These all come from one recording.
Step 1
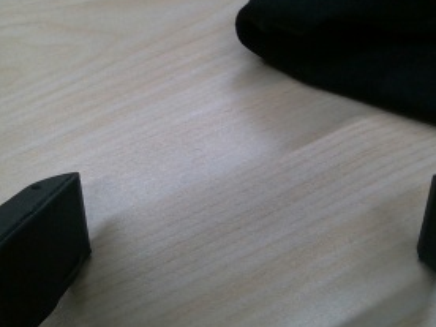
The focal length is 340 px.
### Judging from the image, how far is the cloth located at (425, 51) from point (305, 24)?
Around 1.9 inches.

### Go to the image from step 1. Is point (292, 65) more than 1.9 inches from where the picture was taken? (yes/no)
Yes.

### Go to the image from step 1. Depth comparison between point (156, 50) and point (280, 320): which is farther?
Point (156, 50), by depth.

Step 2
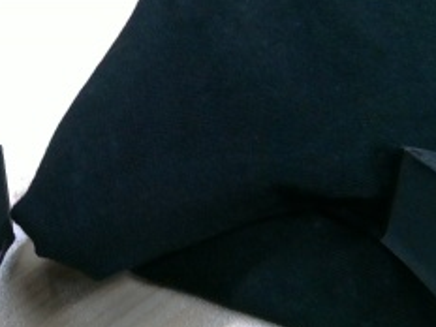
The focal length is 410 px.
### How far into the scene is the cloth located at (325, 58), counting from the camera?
Somewhere near 4.3 inches.

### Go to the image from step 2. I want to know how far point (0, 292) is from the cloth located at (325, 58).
~4.1 inches

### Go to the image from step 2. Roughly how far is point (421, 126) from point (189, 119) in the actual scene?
Estimated: 2.2 inches.

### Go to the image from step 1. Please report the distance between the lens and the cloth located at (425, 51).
About 4.9 inches from the camera.

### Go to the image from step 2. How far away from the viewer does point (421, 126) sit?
About 4.1 inches from the camera.

